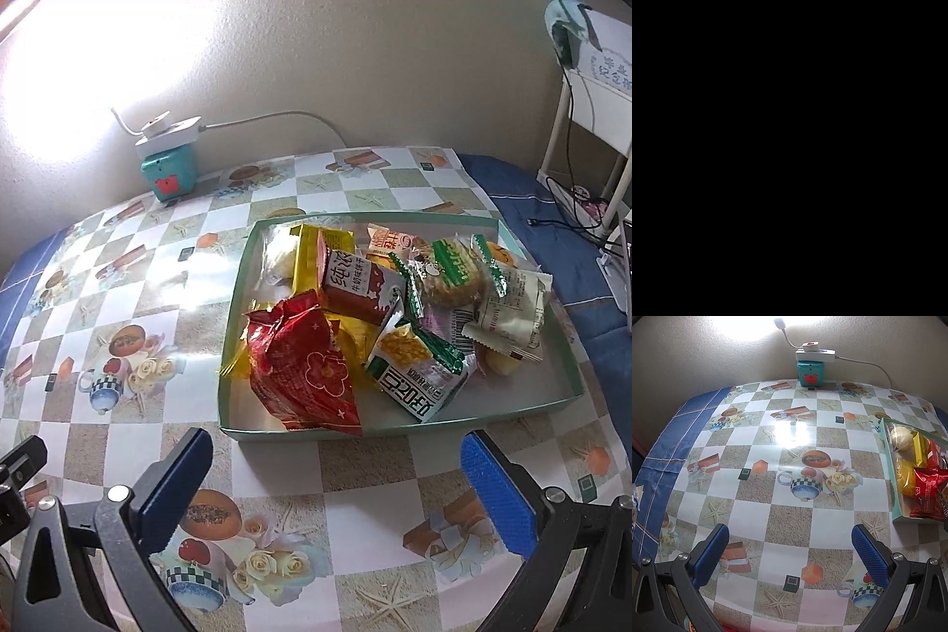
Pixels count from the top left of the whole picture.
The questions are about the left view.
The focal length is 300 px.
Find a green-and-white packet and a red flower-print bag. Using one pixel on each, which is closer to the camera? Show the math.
Green-and-white packet: pixel (419, 374), depth ~ 18.9 cm
Red flower-print bag: pixel (304, 370), depth ~ 16.4 cm
Depths: 16.4 < 18.9
Closer: red flower-print bag
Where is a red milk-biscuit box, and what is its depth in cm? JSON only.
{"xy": [358, 287], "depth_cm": 20.0}
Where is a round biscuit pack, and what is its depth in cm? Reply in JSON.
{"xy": [457, 275], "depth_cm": 18.8}
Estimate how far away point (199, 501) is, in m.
0.182
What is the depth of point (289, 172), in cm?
41.6
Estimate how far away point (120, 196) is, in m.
0.431
